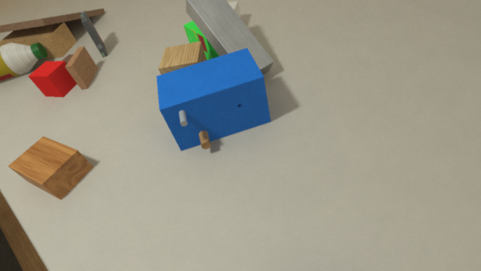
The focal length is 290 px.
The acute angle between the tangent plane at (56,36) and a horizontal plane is 90 degrees.
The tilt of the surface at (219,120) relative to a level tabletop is 90 degrees.
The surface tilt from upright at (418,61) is 90 degrees.
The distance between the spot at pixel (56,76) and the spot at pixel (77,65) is 4 centimeters.
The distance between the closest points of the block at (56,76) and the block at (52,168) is 14 centimeters.
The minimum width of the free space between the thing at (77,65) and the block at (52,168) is 14 centimeters.
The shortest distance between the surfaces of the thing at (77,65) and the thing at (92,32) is 4 centimeters.
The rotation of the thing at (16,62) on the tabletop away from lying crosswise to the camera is 18 degrees.
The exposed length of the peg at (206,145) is 2 centimeters.
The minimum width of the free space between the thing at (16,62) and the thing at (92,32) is 10 centimeters.
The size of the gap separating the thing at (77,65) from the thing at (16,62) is 12 centimeters.
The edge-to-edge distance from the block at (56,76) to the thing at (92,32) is 7 centimeters.
